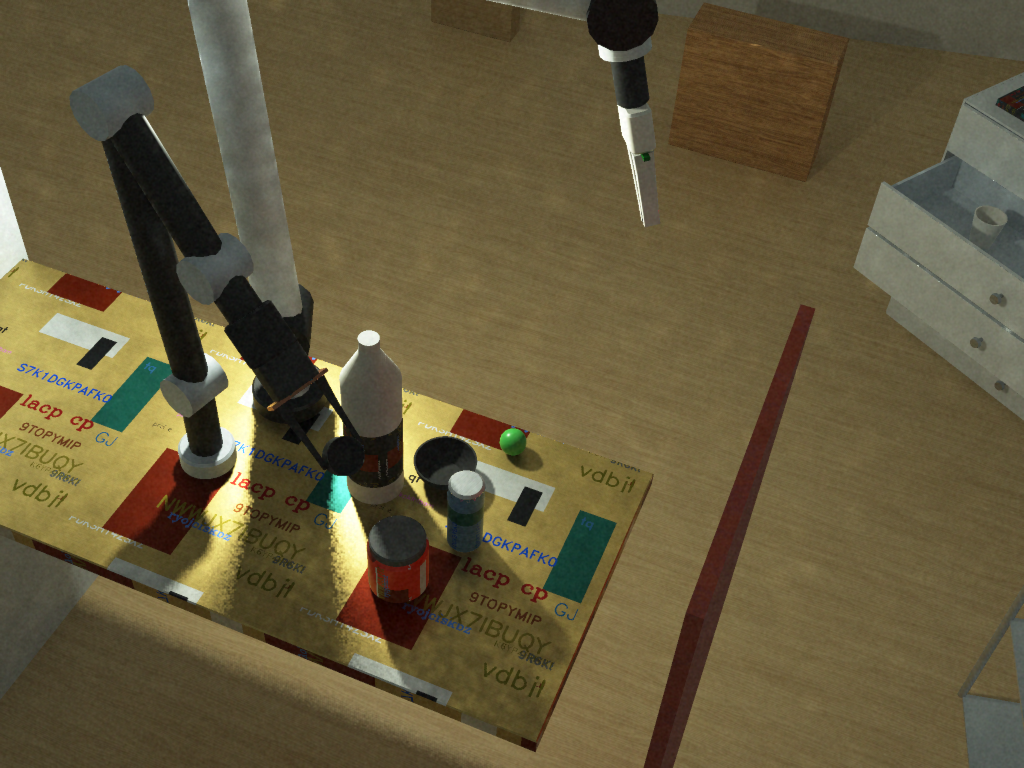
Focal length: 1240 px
is the cap seen at (343, 455) further away than 0.9 meters from cam
a. No b. Yes
b
From the camera's point of view, which is nearer: the jar seen at (398, 559) or the spot at pixel (743, 643)?
a. the jar seen at (398, 559) b. the spot at pixel (743, 643)
a
Would you say the spot at pixel (265, 11) or the can seen at (465, 511) is farther from the camera?
a. the can seen at (465, 511) b. the spot at pixel (265, 11)
b
Work out whether the bottle seen at (374, 420) or the spot at pixel (89, 662) is the more distant one.
a. the bottle seen at (374, 420) b. the spot at pixel (89, 662)
b
